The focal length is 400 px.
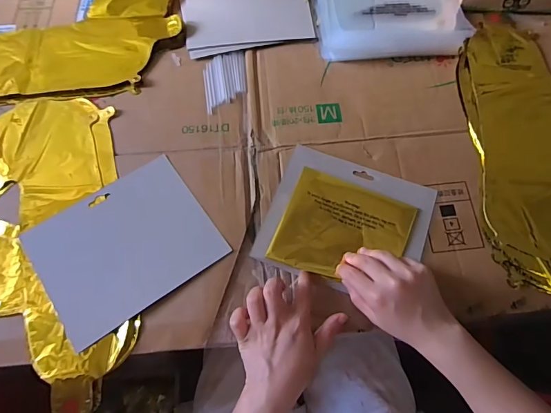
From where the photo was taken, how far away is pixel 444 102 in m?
0.559

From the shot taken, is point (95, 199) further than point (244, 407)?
Yes

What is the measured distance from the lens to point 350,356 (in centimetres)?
53.4

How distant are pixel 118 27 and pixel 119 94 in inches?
5.14

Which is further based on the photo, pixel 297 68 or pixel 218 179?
pixel 297 68

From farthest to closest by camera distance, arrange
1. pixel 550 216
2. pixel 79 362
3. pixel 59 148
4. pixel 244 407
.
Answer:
pixel 59 148, pixel 550 216, pixel 79 362, pixel 244 407

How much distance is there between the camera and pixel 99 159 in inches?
21.51

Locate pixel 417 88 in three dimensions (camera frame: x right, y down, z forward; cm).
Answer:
(21.1, -17.4, 57.4)

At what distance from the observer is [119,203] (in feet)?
1.719

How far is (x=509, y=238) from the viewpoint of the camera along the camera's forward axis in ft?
1.559

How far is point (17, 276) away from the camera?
49.1cm

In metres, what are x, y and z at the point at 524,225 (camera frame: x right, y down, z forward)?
(0.315, 0.024, 0.482)

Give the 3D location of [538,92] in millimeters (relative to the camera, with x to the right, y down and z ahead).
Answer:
(381, -166, 552)

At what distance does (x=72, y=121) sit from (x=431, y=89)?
20.13 inches

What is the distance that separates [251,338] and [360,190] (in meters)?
0.224

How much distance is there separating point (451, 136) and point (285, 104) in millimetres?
236

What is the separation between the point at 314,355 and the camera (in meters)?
0.416

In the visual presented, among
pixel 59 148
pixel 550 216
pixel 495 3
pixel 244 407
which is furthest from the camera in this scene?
pixel 495 3

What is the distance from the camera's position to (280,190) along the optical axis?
0.511m

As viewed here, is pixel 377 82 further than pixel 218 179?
Yes

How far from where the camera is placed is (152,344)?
45.4cm

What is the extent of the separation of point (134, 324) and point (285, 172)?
252 millimetres

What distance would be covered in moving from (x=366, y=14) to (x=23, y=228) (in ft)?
1.861
